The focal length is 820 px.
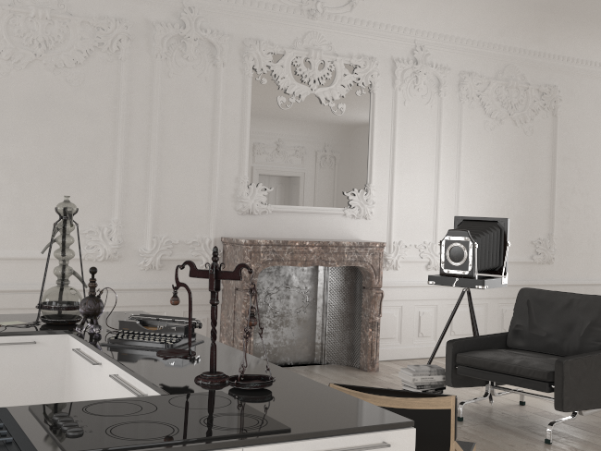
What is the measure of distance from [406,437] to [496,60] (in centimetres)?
729

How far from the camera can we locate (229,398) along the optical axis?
105 inches

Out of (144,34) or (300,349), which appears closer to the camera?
(144,34)

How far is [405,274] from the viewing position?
337 inches

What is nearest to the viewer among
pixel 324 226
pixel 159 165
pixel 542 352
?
pixel 542 352

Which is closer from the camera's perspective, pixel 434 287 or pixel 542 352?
pixel 542 352

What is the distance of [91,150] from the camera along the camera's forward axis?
6.95 metres

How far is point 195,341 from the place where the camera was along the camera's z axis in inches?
148

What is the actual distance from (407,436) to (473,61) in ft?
23.2

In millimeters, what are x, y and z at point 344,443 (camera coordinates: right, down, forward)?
(127, 626, 2377)

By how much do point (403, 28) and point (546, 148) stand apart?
2.39 meters

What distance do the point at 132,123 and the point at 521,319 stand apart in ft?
12.0

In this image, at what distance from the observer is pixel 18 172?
263 inches

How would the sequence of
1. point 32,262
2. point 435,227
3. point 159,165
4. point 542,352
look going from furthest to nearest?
point 435,227
point 159,165
point 32,262
point 542,352

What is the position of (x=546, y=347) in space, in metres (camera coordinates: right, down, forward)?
(1.89, 0.94, 6.30)

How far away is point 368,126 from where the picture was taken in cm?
829

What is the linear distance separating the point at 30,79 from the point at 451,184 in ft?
14.7

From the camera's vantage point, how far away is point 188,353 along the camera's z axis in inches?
120

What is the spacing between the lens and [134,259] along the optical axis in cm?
717

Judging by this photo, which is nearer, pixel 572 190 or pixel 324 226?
pixel 324 226

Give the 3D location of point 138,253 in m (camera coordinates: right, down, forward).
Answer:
(-1.42, 0.24, 7.19)

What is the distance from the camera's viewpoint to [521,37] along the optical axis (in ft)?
30.1

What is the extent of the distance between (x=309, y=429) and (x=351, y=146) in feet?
19.7
